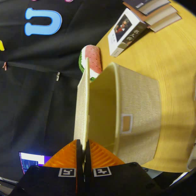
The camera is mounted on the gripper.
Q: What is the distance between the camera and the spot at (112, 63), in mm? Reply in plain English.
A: From the viewpoint of this photo, the spot at (112, 63) is 194 mm away.
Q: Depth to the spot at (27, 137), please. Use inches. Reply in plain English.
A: The depth of the spot at (27, 137) is 33.3 in.
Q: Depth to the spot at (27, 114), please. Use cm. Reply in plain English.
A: From where the picture was taken, the spot at (27, 114) is about 91.2 cm away.
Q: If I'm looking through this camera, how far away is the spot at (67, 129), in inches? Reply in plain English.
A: The spot at (67, 129) is at a depth of 41.5 in.
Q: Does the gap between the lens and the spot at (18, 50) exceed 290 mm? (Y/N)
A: Y.
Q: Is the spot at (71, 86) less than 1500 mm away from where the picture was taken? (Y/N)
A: Y.
